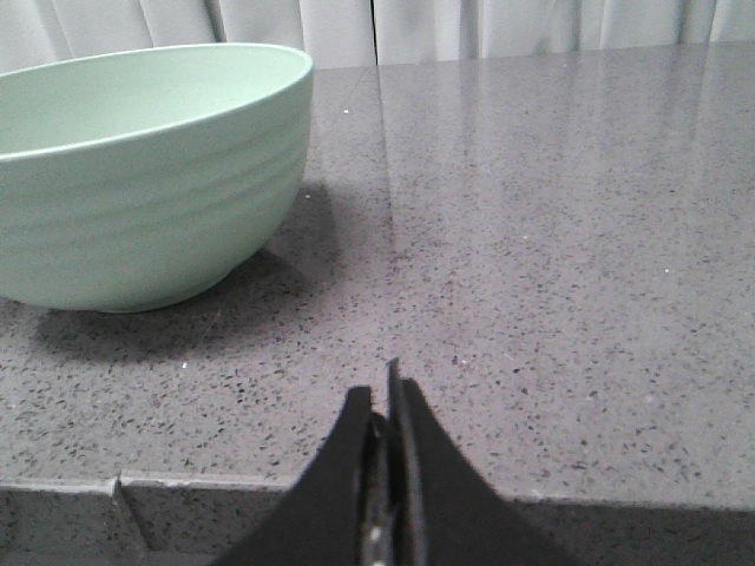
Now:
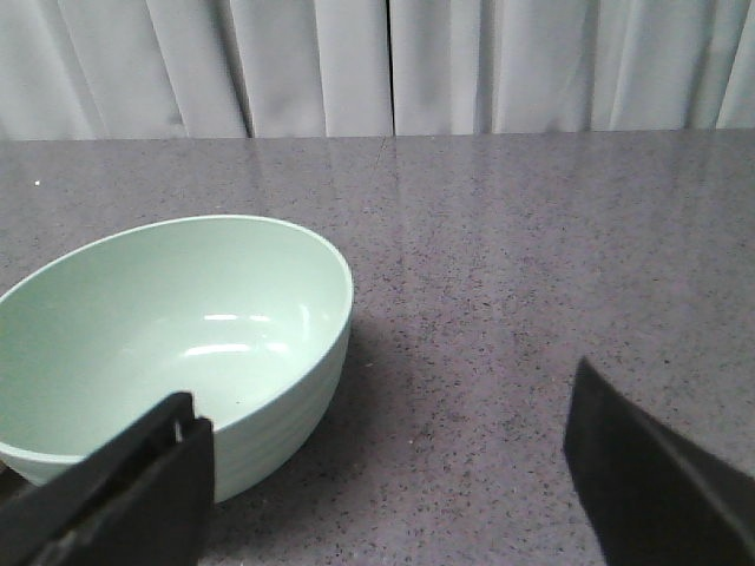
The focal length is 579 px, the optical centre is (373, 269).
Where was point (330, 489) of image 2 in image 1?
[294, 302]
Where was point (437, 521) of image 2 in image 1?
[414, 319]
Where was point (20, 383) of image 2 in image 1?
out of view
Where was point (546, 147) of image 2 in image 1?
[535, 63]
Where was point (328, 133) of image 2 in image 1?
hidden
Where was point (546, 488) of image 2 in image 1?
[540, 287]
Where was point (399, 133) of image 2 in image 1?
[381, 63]
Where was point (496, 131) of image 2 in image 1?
[482, 54]
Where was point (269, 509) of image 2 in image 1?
[222, 320]
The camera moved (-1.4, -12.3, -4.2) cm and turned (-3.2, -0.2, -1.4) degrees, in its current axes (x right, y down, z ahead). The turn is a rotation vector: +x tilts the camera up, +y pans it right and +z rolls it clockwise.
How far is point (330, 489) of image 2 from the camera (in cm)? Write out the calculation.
In image 1: (294, 302)
Lens distortion: small
Corrected for the turn = (294, 302) rotated by (3.2, 0.2, 1.4) degrees = (296, 268)
Shift in y = 268 - 489 = -221 px
Pixels from centre = 268 - 269 = -1 px
Depth = (focal length * move down - pixels from centre * move ahead) / shift = (579 * (-12.3) - (-1) * (-4.2)) / (-221) = (-7121.7 - 4.2) / (-221) = -7125.9 / (-221) = 32.2 cm
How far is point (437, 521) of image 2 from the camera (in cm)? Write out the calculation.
In image 1: (414, 319)
Lens distortion: small
Corrected for the turn = (414, 319) rotated by (3.2, 0.2, 1.4) degrees = (415, 288)
Shift in y = 288 - 521 = -233 px
Pixels from centre = 288 - 269 = 19 px
Depth = (focal length * move down - pixels from centre * move ahead) / shift = (579 * (-12.3) - 19 * (-4.2)) / (-233) = (-7121.7 - (-79.8)) / (-233) = -7041.9 / (-233) = 30.2 cm
